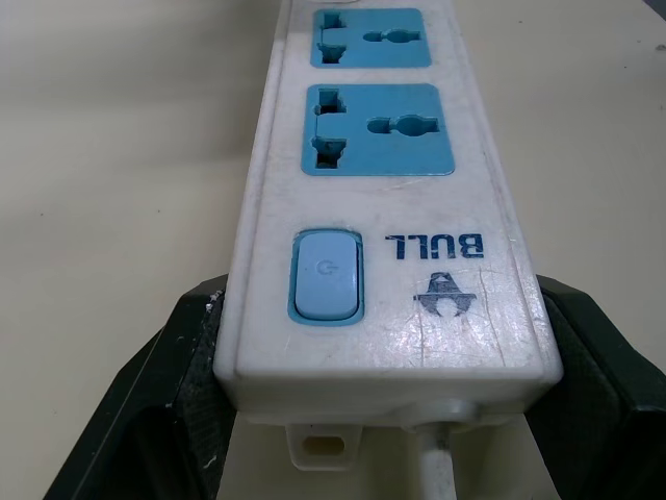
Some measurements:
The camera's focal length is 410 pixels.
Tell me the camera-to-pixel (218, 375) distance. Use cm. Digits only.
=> 6.5
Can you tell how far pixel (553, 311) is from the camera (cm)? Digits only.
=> 7.0
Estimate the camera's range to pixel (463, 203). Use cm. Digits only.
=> 7.9
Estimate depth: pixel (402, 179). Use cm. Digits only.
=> 8.3
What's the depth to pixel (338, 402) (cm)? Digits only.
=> 6.9
